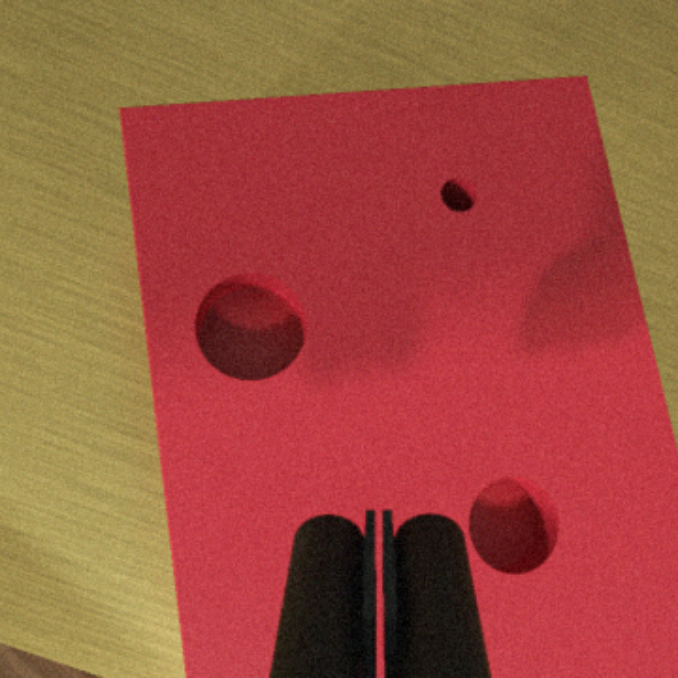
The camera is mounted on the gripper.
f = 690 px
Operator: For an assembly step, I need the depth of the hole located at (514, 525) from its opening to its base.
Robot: 14 millimeters.
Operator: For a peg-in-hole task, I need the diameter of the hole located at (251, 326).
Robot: 24 millimeters.
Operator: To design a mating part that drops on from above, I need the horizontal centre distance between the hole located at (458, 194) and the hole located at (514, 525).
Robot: 78 millimeters.
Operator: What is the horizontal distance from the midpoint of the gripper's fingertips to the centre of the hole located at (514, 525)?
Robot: 37 millimeters.
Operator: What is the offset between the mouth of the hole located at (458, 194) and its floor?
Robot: 16 millimeters.
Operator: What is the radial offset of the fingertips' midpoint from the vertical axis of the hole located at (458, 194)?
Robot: 82 millimeters.
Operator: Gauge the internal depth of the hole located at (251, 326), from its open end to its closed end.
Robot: 12 millimeters.
